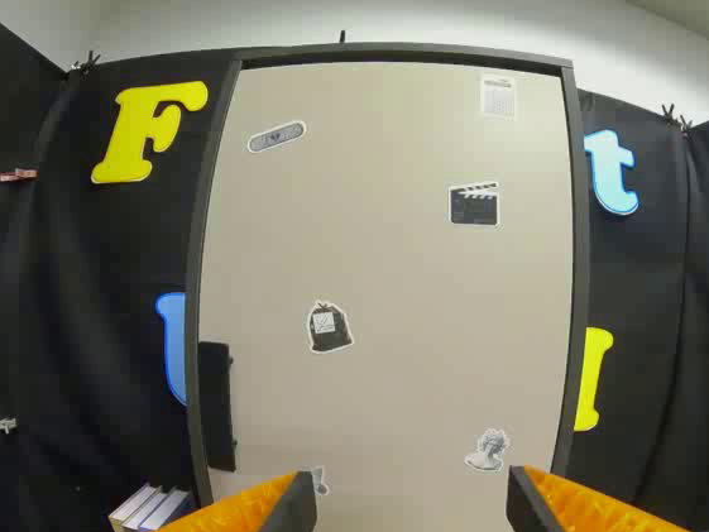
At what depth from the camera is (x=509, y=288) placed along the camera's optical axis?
0.345 m

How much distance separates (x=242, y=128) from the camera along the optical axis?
0.409 metres

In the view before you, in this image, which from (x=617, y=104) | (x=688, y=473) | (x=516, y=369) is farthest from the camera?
(x=617, y=104)

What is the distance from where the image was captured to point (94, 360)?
798mm

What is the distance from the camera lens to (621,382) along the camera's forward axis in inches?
35.02

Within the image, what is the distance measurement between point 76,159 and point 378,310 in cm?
98.0

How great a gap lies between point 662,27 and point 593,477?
198.1cm

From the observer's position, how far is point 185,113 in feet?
3.014

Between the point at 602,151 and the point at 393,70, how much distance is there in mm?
798

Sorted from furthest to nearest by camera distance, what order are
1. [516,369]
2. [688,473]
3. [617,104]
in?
1. [617,104]
2. [688,473]
3. [516,369]

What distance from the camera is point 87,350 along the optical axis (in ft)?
2.615

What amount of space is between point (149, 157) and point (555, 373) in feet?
3.226

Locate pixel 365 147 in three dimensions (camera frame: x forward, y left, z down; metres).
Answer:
(0.381, -0.008, -0.130)

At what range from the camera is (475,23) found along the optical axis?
105.1 centimetres

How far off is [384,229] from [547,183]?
15.9 cm

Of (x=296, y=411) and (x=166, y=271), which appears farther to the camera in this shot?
(x=166, y=271)

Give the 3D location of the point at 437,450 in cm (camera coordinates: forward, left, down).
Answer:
(34.0, -7.3, 19.4)

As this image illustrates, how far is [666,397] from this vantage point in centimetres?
84.5

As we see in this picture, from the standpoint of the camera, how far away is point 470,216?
1.171 ft

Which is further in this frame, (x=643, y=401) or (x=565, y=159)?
(x=643, y=401)

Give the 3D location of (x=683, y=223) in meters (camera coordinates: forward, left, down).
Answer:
(0.892, -0.907, -0.165)

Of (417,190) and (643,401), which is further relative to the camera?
(643,401)

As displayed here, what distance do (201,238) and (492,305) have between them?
0.955ft
